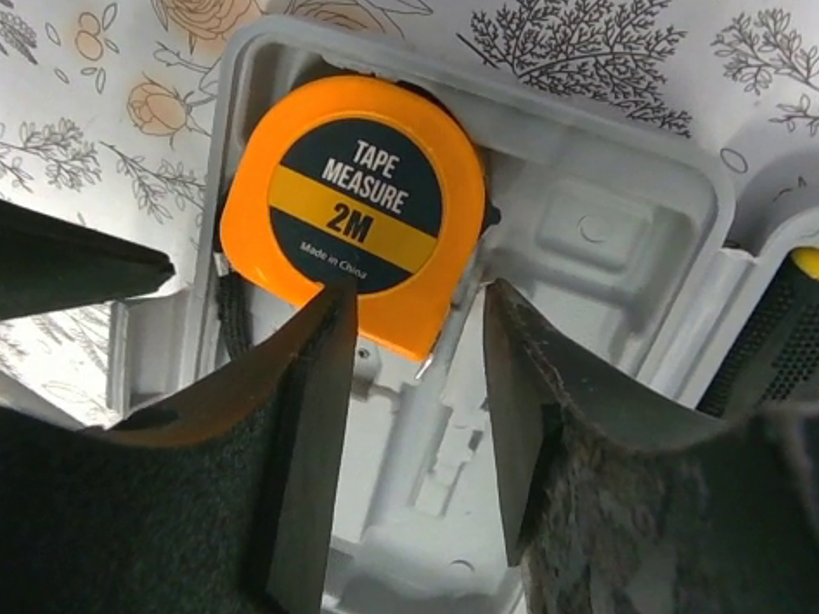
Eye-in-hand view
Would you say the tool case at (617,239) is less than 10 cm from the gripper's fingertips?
yes
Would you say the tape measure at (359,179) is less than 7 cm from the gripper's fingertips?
yes
